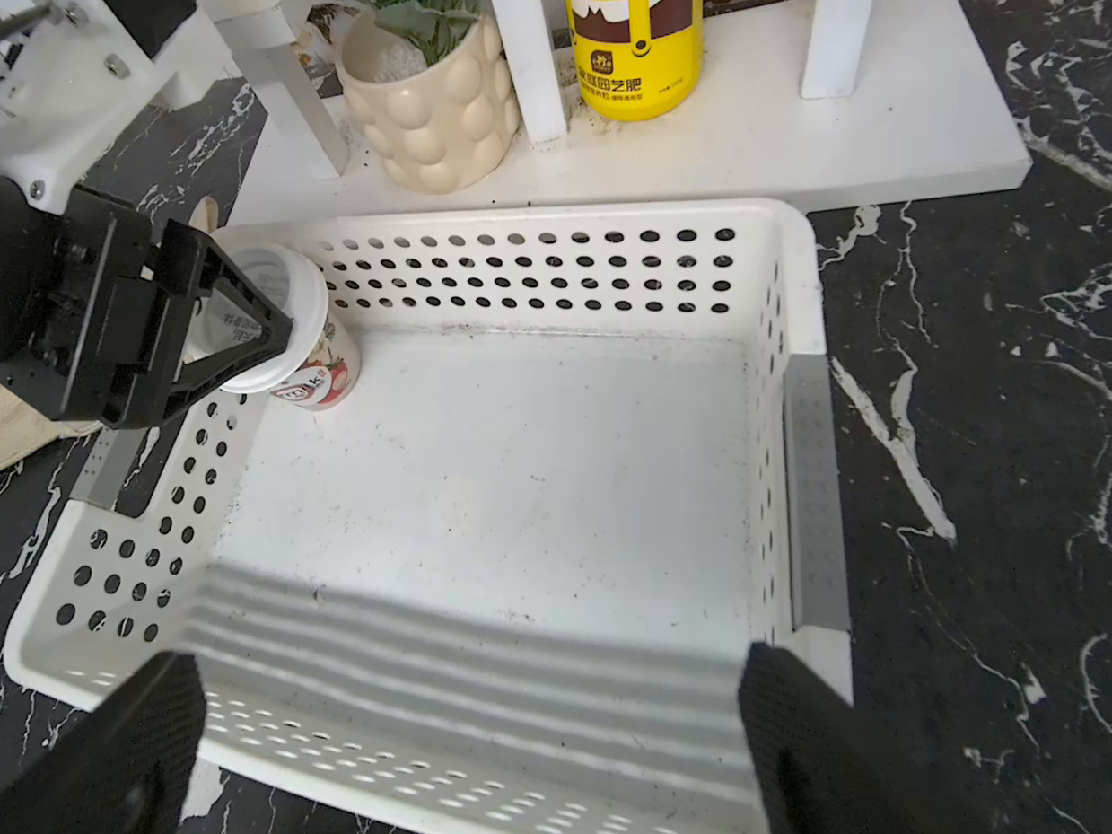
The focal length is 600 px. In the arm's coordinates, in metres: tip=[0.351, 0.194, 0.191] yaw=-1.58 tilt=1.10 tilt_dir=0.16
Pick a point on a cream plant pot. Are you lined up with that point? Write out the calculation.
Cream plant pot: pixel (428, 115)
Going straight down, the gripper lands at: (610, 744)
Offset right in the picture ≈ -0.059 m
Offset up in the picture ≈ 0.273 m
Picture right, in the arm's axes = (cos(yaw), sin(yaw)) = (cos(-1.58), sin(-1.58)) = (-0.009, -1.000)
Picture up, in the arm's axes = (-sin(yaw), cos(yaw)) = (1.000, -0.009)
Move = offset right × picture right + offset up × picture up = -0.059 × (-0.009, -1.000) + 0.273 × (1.000, -0.009) = (0.274, 0.057) m
Target = tip + move = (0.351, 0.194) + (0.274, 0.057) = (0.625, 0.251) m
Length of the move = √(0.274² + 0.057²) = 0.280 m
Lined up (within 0.02 m)? 0.280 ≥ 0.02, so no
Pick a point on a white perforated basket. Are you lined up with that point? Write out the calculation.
White perforated basket: pixel (549, 258)
Going straight down, the gripper lands at: (610, 744)
Offset right in the picture ≈ -0.001 m
Offset up in the picture ≈ 0.182 m
Picture right, in the arm's axes = (cos(yaw), sin(yaw)) = (cos(-1.58), sin(-1.58)) = (-0.009, -1.000)
Picture up, in the arm's axes = (-sin(yaw), cos(yaw)) = (1.000, -0.009)
Move = offset right × picture right + offset up × picture up = -0.001 × (-0.009, -1.000) + 0.182 × (1.000, -0.009) = (0.182, -0.001) m
Target = tip + move = (0.351, 0.194) + (0.182, -0.001) = (0.533, 0.193) m
Length of the move = √(0.182² + (-0.001)²) = 0.182 m
Lined up (within 0.02 m)? 0.182 ≥ 0.02, so no
